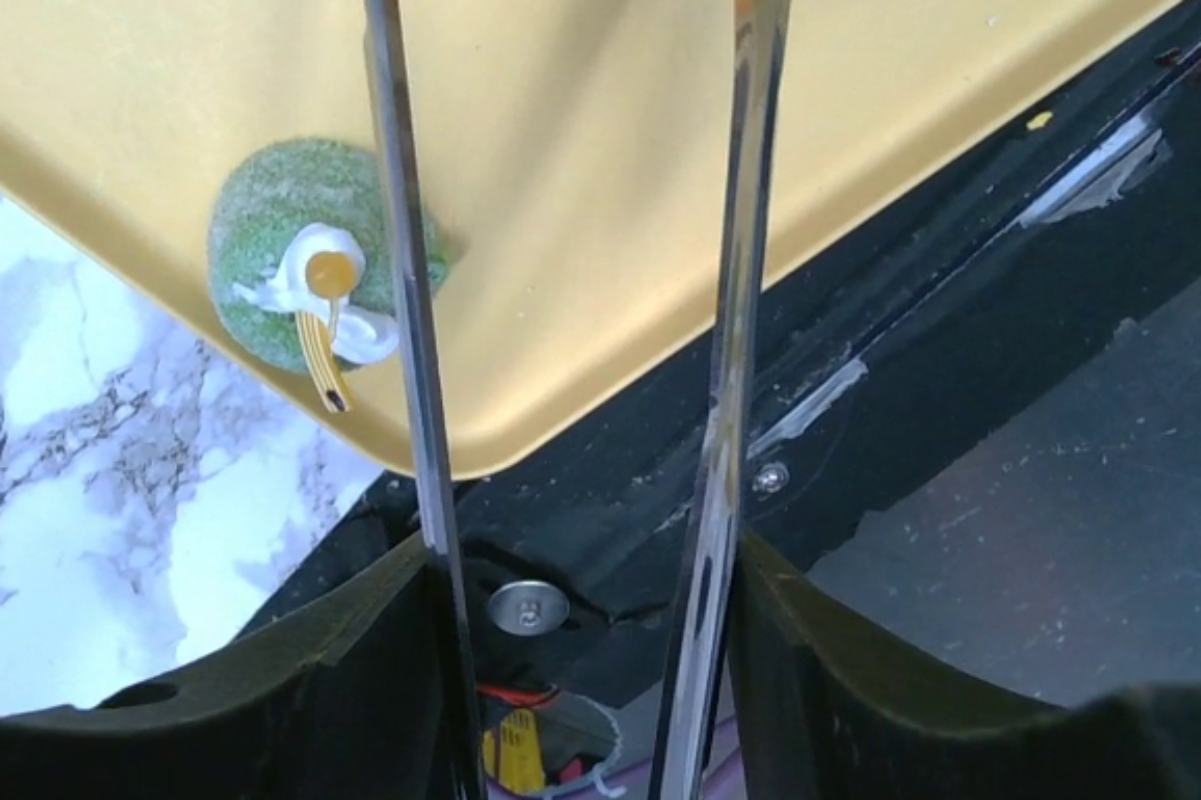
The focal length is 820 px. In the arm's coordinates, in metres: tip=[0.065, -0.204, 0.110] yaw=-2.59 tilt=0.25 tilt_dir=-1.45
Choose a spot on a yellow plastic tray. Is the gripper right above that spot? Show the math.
Yellow plastic tray: pixel (127, 65)
Spot straight below the gripper: (564, 295)
Gap right in the picture: about -0.096 m
Gap up in the picture: about 0.064 m
Picture right, in the arm's axes = (cos(yaw), sin(yaw)) = (cos(-2.59), sin(-2.59)) = (-0.852, -0.524)
Picture up, in the arm's axes = (-sin(yaw), cos(yaw)) = (0.524, -0.852)
Move = gap right * picture right + gap up * picture up = -0.096 * (-0.852, -0.524) + 0.064 * (0.524, -0.852) = (0.115, -0.004) m
New position = tip + move = (0.065, -0.204) + (0.115, -0.004) = (0.180, -0.208) m
Length of the move = sqrt(0.115^2 + (-0.004)^2) = 0.115 m
Lined up (within 0.02 m)? 0.115 >= 0.02, so no
